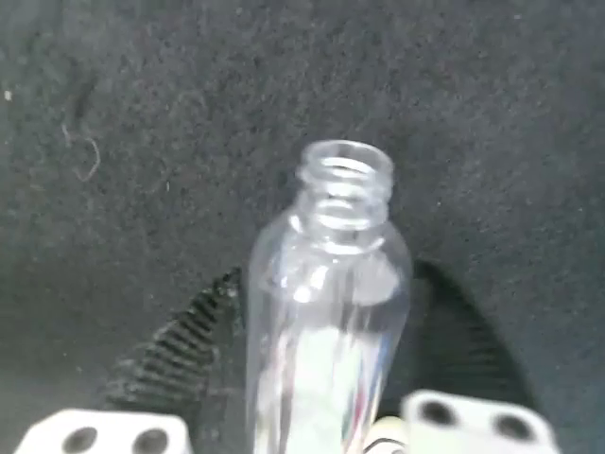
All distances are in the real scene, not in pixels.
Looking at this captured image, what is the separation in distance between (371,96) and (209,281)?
0.08 metres

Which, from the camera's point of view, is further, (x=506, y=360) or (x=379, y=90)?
(x=379, y=90)

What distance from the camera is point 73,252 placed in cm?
13.8

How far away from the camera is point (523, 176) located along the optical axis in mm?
125

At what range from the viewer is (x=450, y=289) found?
11.4cm

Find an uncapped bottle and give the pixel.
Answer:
(332, 312)

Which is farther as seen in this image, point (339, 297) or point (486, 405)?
point (339, 297)

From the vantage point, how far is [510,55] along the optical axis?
111 mm

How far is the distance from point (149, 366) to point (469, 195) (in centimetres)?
9.8

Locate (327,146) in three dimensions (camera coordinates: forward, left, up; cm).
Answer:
(12.1, -0.9, 2.1)

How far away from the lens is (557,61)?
0.365 feet

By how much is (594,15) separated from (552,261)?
0.235 ft

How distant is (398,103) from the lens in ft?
0.38

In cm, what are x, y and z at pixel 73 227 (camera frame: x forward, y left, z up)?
(13.4, 6.9, -0.2)

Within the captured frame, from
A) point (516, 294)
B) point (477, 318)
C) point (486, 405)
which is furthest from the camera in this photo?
point (516, 294)

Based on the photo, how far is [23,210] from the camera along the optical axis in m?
0.13

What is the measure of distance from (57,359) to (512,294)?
0.16 meters

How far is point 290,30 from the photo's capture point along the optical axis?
10.9 cm
